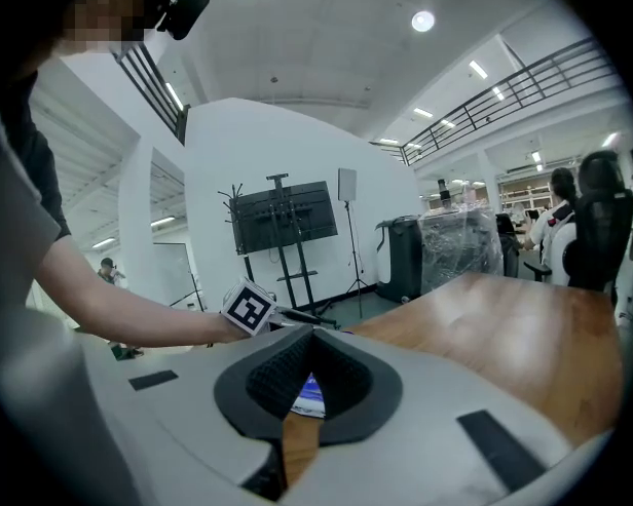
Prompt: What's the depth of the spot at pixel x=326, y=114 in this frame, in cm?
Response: 483.0

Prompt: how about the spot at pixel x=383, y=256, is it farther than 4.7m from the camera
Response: No

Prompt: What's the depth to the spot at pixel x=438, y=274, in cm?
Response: 103.3

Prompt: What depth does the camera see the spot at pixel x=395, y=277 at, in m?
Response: 1.774

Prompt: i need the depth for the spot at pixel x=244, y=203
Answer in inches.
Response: 65.1

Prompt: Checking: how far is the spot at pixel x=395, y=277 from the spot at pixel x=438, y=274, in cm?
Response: 75.2

